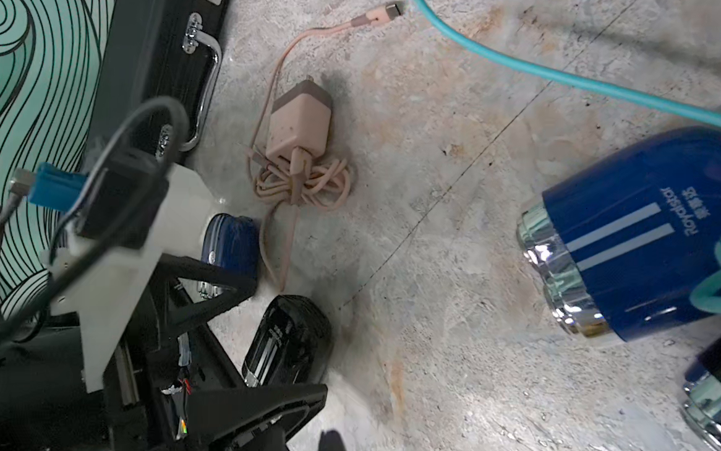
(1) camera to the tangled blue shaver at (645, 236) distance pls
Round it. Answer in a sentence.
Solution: Seen from the camera, the tangled blue shaver at (645, 236) lies at a depth of 6 in.
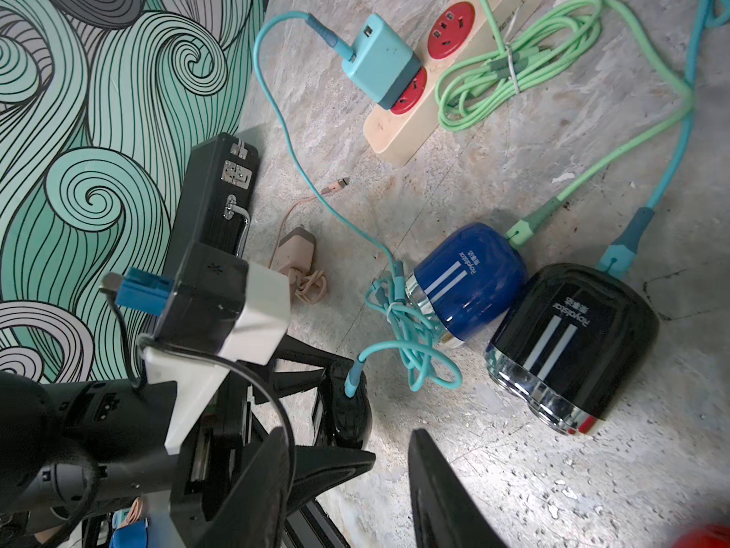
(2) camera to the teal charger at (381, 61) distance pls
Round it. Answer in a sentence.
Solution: Seen from the camera, the teal charger at (381, 61) lies at a depth of 9 in.
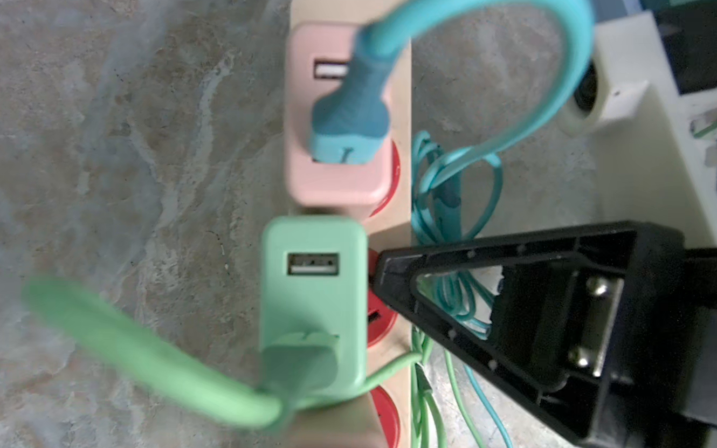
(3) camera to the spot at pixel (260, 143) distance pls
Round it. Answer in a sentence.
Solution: Seen from the camera, the spot at pixel (260, 143) lies at a depth of 8 in.
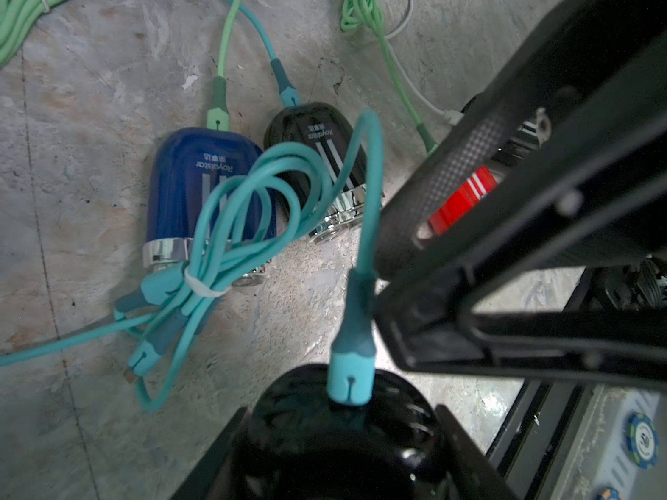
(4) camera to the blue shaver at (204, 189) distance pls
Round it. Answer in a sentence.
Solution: Seen from the camera, the blue shaver at (204, 189) lies at a depth of 5 in.
